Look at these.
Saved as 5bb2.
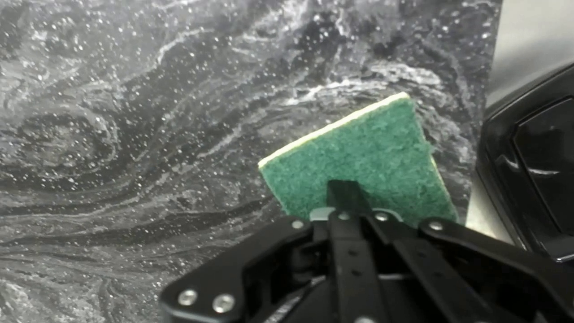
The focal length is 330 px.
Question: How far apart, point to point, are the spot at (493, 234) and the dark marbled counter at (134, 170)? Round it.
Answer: Roughly 30 cm.

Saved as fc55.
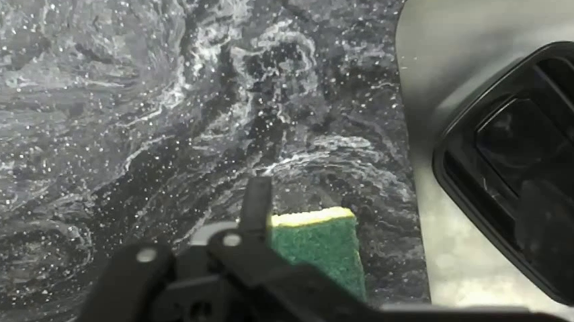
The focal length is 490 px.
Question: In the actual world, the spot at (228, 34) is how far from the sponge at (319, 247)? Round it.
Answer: Roughly 13 cm.

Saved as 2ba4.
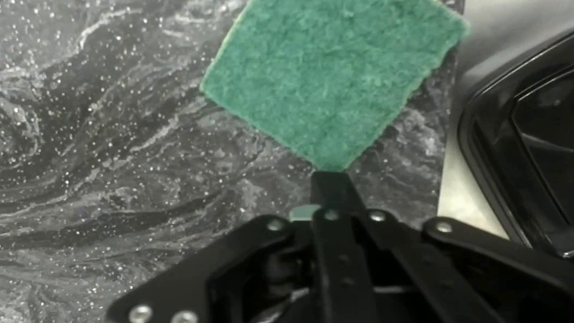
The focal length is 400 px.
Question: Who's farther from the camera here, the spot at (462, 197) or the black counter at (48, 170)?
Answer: The spot at (462, 197).

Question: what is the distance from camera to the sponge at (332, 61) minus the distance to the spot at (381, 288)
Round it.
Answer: Roughly 6 cm.

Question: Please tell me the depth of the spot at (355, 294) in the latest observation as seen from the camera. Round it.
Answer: Roughly 9 cm.

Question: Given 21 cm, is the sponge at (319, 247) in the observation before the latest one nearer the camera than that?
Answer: No.

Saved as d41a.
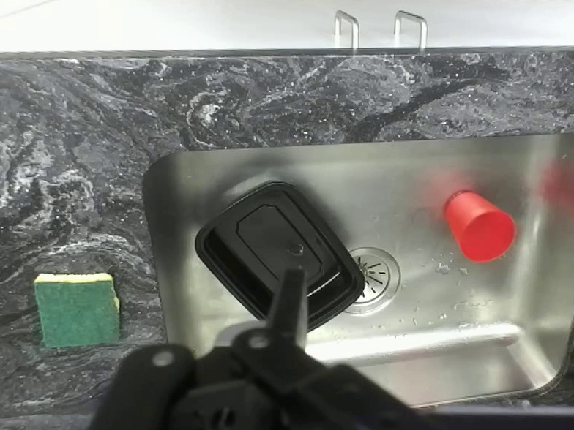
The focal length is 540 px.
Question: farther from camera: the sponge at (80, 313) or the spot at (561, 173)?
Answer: The spot at (561, 173).

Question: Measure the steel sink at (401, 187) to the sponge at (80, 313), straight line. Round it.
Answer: Roughly 41 cm.

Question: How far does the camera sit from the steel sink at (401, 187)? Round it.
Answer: Roughly 71 cm.

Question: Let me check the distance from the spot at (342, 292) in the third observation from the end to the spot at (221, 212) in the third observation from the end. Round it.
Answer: Roughly 21 cm.

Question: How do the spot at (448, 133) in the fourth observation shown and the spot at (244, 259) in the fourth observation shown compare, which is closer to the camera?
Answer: The spot at (448, 133) in the fourth observation shown.

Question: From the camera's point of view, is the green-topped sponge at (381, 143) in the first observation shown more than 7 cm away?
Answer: Yes.

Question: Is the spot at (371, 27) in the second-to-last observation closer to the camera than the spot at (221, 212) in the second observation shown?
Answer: Yes.

